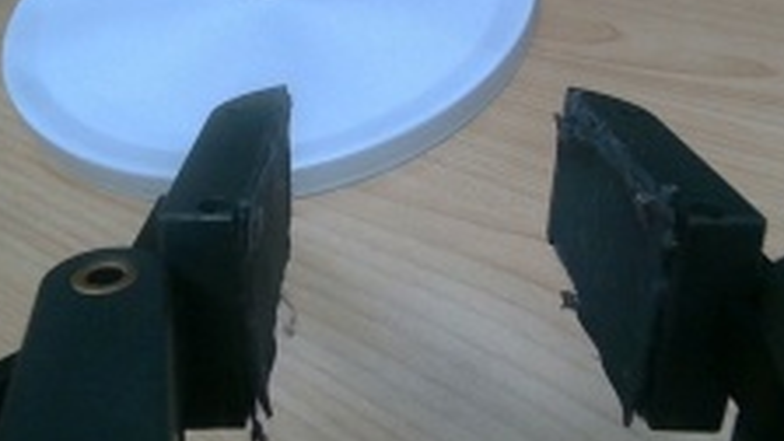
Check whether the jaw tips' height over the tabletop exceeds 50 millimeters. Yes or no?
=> Yes.
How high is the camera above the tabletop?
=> Approx. 178 millimeters.
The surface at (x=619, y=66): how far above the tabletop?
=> Approx. 0 millimeters.
